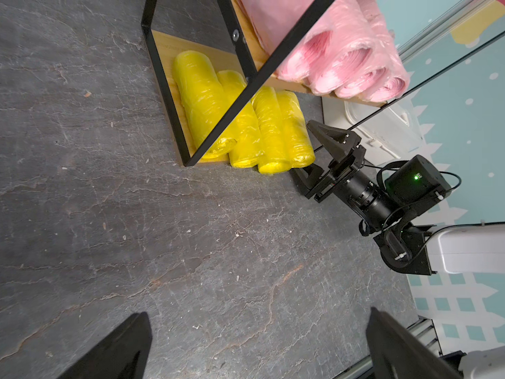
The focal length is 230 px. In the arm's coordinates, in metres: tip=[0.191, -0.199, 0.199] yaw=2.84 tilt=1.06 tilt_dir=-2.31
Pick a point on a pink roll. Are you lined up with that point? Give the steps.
Pink roll: at (274, 16)
Where the gripper would land, going straight down: (146, 319)
Gap right in the picture ≈ 0.003 m
Gap up in the picture ≈ 0.180 m
Picture right, in the arm's axes = (cos(yaw), sin(yaw)) = (cos(2.84), sin(2.84)) = (-0.955, 0.297)
Picture up, in the arm's axes = (-sin(yaw), cos(yaw)) = (-0.297, -0.955)
Move = gap right * picture right + gap up * picture up = 0.003 * (-0.955, 0.297) + 0.180 * (-0.297, -0.955) = (-0.056, -0.171) m
New position = tip + move = (0.191, -0.199) + (-0.056, -0.171) = (0.135, -0.370) m
Length of the move = sqrt((-0.056)^2 + (-0.171)^2) = 0.180 m
Lined up (within 0.02 m)? 0.180 >= 0.02, so no
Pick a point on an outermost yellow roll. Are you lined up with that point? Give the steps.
Outermost yellow roll: at (206, 105)
Where the gripper would land, going straight down: (146, 319)
Gap right in the picture ≈ 0.014 m
Gap up in the picture ≈ 0.224 m
Picture right, in the arm's axes = (cos(yaw), sin(yaw)) = (cos(2.84), sin(2.84)) = (-0.955, 0.297)
Picture up, in the arm's axes = (-sin(yaw), cos(yaw)) = (-0.297, -0.955)
Move = gap right * picture right + gap up * picture up = 0.014 * (-0.955, 0.297) + 0.224 * (-0.297, -0.955) = (-0.080, -0.210) m
New position = tip + move = (0.191, -0.199) + (-0.080, -0.210) = (0.111, -0.409) m
Length of the move = sqrt((-0.080)^2 + (-0.210)^2) = 0.225 m
Lined up (within 0.02 m)? 0.225 >= 0.02, so no
